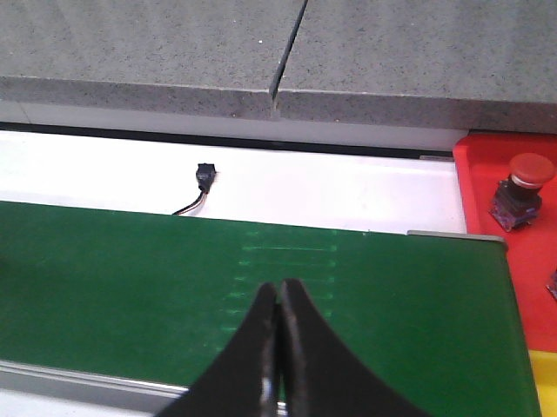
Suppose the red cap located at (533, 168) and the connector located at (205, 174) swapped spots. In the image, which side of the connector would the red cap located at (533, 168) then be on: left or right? Left.
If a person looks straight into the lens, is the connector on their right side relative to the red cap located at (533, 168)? Yes.
